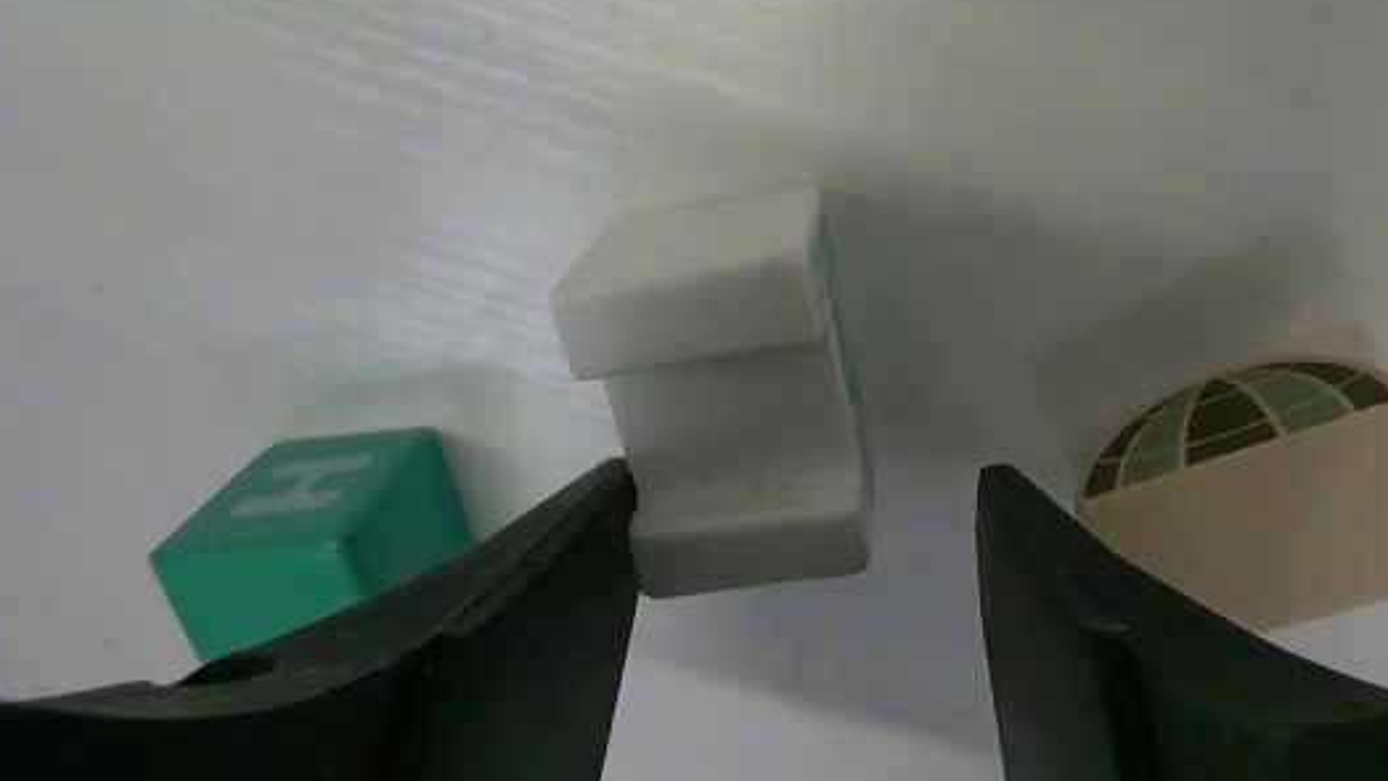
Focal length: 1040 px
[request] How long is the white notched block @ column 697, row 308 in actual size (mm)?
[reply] That's around 50 mm.
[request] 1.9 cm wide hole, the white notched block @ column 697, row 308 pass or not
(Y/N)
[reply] N.
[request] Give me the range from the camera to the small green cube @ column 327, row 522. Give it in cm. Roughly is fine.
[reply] The depth is 14 cm.
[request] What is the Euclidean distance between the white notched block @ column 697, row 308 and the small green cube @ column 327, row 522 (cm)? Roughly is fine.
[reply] Around 6 cm.
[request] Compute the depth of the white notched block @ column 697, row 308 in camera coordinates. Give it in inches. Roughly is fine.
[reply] 5 in.
